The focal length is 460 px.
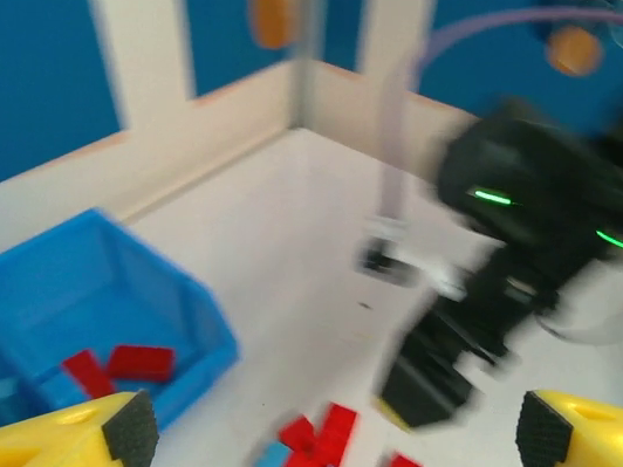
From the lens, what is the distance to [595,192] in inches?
9.24

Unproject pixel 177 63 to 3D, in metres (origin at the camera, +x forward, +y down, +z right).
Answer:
(0.698, -0.254, -0.200)

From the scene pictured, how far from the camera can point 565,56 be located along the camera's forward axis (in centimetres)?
65.3

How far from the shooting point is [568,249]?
25.8cm

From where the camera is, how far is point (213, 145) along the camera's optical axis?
32.98 inches

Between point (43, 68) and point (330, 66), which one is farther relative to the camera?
point (330, 66)

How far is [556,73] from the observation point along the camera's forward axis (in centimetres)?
67.0

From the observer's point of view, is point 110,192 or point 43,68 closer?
point 43,68

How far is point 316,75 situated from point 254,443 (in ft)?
2.352

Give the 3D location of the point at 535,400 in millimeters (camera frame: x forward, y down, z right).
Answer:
(84, 32, 42)

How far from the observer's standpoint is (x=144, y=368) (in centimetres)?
48.8

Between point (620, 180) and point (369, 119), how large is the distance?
2.291 ft

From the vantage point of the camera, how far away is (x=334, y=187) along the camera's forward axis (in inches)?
31.52

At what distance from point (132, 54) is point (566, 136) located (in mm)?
577

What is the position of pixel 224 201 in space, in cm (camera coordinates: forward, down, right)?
(75.5, -5.1, -14.1)

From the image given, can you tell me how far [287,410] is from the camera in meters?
0.485

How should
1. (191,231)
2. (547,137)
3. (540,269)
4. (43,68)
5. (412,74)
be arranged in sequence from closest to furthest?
(547,137)
(540,269)
(43,68)
(191,231)
(412,74)

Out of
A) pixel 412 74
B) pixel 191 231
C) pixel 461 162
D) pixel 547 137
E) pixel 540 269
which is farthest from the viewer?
pixel 412 74

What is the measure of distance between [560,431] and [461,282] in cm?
23.7

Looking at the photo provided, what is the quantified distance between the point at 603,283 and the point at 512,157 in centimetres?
54.3

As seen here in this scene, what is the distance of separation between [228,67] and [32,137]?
33.9cm

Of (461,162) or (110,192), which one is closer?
(461,162)

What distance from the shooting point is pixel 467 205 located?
24.2 centimetres
